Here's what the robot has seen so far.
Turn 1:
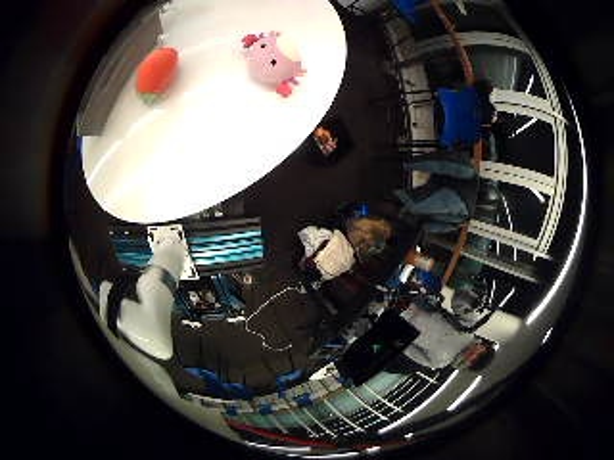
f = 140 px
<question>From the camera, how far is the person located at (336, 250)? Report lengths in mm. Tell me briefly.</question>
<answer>1104 millimeters.</answer>
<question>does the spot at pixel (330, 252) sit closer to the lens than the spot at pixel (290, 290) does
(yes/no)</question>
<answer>yes</answer>
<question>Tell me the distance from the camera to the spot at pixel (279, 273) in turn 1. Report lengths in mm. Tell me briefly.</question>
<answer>Depth: 1222 millimeters.</answer>
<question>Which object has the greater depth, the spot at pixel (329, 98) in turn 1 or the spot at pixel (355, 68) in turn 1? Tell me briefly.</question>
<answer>I'd go with the spot at pixel (355, 68) in turn 1.</answer>
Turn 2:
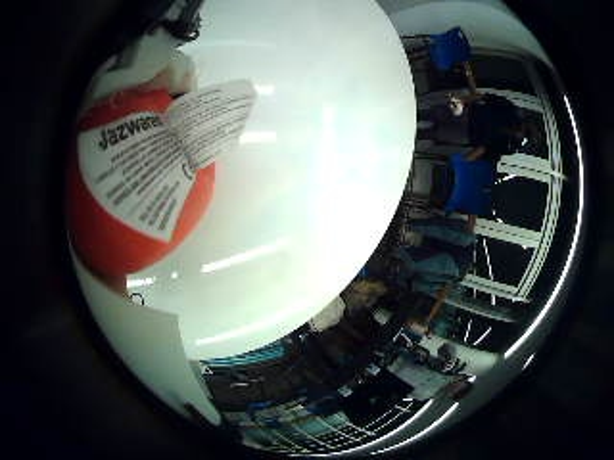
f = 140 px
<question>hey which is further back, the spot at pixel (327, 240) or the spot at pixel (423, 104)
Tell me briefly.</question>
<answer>My answer is the spot at pixel (423, 104).</answer>
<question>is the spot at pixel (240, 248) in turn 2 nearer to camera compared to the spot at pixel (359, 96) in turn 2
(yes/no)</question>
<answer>yes</answer>
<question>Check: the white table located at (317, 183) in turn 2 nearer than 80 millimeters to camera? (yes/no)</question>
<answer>no</answer>
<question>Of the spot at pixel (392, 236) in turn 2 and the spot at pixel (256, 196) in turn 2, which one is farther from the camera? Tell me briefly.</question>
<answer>It would be the spot at pixel (392, 236) in turn 2.</answer>
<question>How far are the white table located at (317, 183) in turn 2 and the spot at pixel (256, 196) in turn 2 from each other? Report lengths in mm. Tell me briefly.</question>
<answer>Roughly 76 millimeters in a straight line.</answer>
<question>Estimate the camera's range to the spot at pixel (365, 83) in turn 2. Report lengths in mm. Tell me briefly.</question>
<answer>201 millimeters, roughly.</answer>
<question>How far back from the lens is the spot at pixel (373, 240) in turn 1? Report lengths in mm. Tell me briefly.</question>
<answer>Looks like 1133 millimeters.</answer>
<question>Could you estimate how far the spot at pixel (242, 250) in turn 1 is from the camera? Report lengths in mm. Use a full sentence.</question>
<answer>The spot at pixel (242, 250) in turn 1 sits about 390 millimeters away.</answer>
